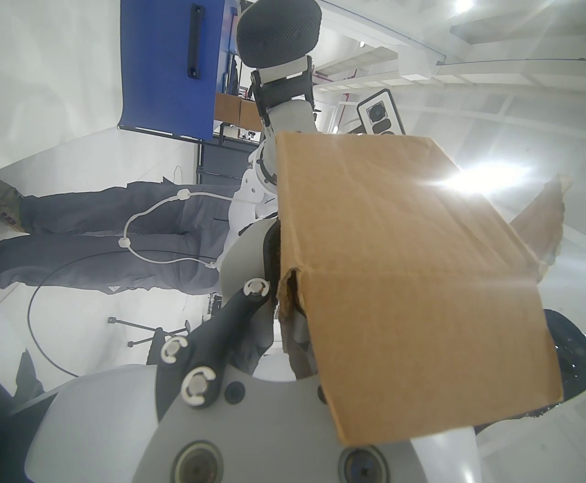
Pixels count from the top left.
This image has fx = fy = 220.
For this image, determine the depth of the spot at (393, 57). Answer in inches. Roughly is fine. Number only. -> 207
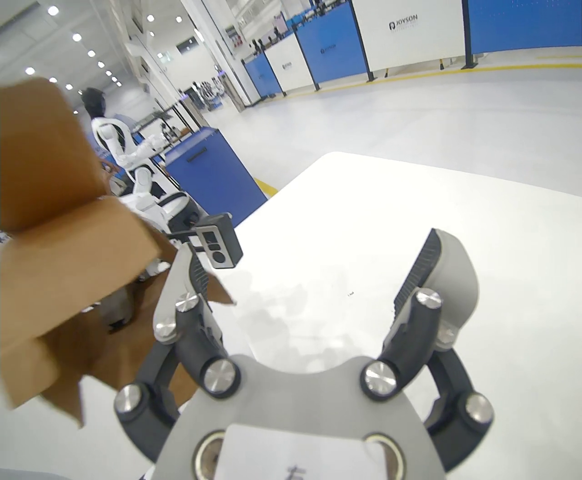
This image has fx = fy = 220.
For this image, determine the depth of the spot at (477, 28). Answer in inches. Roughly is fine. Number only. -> 79
